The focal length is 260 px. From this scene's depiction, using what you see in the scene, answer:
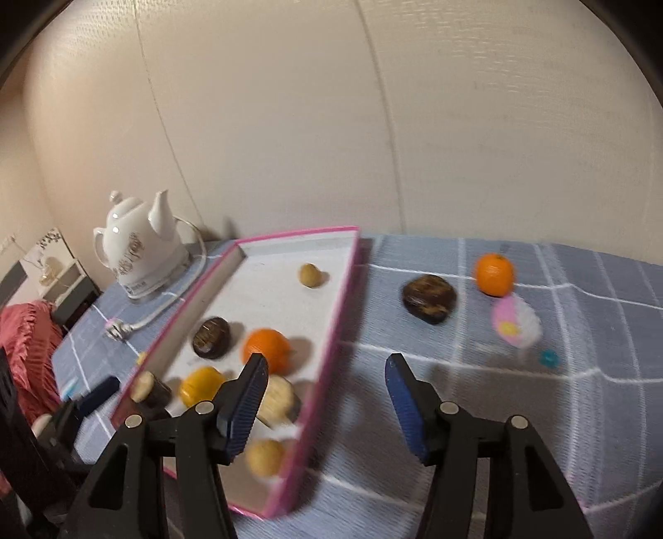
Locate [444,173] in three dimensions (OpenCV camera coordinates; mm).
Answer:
(135, -133, 250)

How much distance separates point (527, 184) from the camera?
20.7 cm

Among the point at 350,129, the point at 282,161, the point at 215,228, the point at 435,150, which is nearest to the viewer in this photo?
the point at 435,150

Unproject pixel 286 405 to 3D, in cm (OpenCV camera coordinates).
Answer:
(-2.5, 7.2, 14.6)

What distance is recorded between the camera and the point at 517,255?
0.761 feet

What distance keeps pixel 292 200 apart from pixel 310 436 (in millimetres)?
314

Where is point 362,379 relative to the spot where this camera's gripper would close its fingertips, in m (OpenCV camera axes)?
(0.025, 0.030, 0.047)

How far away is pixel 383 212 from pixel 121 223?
40.4cm

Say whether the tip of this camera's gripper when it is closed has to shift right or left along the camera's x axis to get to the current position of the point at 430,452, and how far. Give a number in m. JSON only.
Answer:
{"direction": "right", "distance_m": 0.028}

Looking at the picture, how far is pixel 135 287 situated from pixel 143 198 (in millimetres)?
288

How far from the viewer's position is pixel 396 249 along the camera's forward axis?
11.57 inches

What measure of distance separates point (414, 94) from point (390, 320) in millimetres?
238

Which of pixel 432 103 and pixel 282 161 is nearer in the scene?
pixel 432 103

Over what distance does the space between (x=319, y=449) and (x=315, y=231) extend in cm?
24.8

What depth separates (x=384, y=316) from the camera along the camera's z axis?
0.720 feet

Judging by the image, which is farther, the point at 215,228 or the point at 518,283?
the point at 215,228

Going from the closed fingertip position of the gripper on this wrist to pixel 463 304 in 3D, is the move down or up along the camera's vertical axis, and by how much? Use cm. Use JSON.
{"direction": "up", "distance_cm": 2.3}

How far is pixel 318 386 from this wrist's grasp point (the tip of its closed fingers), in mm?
35

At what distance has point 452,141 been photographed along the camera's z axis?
8.72 inches

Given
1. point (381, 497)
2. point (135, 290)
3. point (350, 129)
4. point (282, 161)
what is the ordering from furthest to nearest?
point (135, 290) > point (282, 161) > point (350, 129) > point (381, 497)

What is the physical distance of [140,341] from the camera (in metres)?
0.275

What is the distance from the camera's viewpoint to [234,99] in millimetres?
271

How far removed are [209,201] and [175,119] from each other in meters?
0.178

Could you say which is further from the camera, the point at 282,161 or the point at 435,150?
the point at 282,161

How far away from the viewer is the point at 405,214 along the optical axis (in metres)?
0.307

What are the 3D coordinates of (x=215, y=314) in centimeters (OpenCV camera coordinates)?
(-13.0, 3.0, 28.0)

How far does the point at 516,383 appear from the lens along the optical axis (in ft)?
0.441
